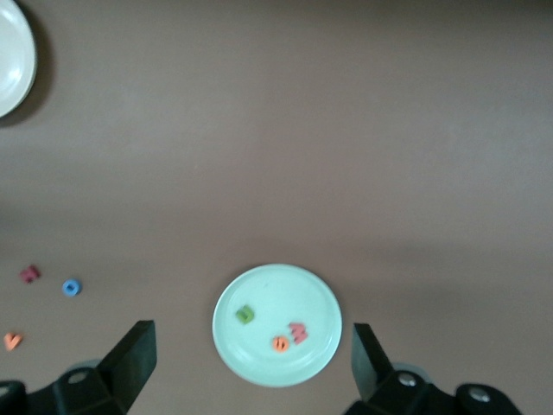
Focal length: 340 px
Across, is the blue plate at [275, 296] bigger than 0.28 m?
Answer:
no
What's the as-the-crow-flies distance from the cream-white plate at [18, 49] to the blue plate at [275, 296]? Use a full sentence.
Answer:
The distance separating the cream-white plate at [18, 49] and the blue plate at [275, 296] is roughly 0.526 m.
